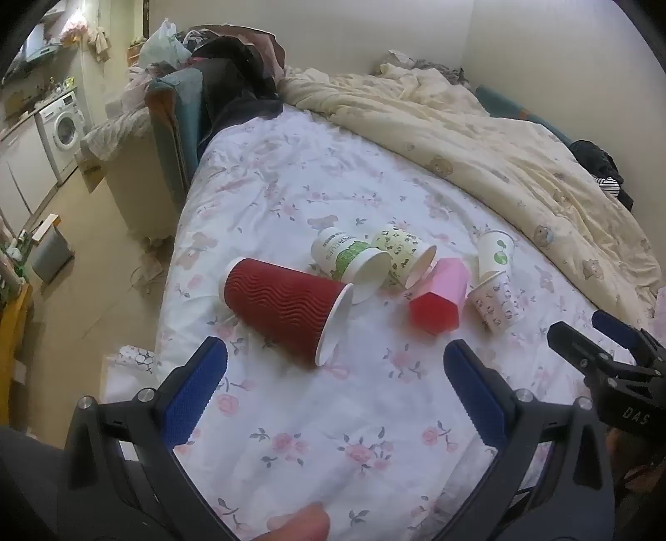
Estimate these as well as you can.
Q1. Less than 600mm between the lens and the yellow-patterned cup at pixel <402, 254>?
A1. Yes

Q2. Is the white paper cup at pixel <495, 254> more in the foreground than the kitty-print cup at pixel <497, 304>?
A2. No

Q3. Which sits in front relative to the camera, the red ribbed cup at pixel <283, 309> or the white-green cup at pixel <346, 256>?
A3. The red ribbed cup

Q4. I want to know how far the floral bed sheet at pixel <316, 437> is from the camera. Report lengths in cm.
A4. 20.2cm

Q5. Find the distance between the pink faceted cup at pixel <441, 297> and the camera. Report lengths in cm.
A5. 26.7cm

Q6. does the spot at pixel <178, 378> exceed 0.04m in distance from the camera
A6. Yes

